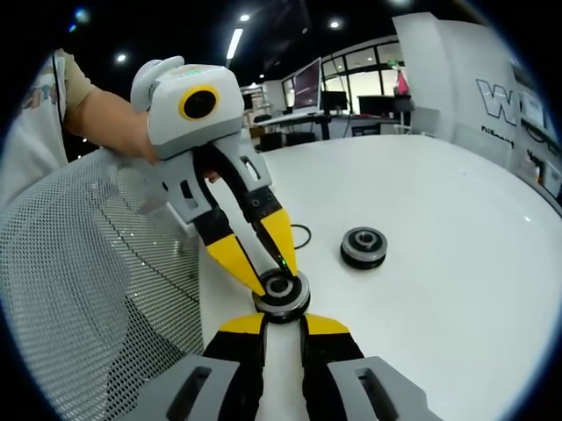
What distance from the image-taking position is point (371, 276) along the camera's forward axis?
0.462 feet

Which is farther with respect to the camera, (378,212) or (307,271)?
(378,212)

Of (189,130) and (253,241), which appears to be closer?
(189,130)

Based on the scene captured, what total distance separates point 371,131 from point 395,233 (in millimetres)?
2098

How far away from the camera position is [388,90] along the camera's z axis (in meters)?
2.20

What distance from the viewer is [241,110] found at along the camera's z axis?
0.12 metres

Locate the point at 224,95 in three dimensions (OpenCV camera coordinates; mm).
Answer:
(-40, -87, 101)

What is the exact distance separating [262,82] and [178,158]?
5346 millimetres

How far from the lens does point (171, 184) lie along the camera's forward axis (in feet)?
0.38

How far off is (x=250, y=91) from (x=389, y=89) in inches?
134.54

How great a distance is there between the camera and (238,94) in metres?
0.11

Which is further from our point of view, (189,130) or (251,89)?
(251,89)

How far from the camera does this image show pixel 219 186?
376 mm

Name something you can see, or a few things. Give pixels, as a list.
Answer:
- dark rubber ring [309,233]

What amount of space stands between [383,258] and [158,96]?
20.7 centimetres

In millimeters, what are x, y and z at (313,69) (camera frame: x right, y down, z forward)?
(121, -624, 563)

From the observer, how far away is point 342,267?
15.6 centimetres

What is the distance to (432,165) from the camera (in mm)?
351
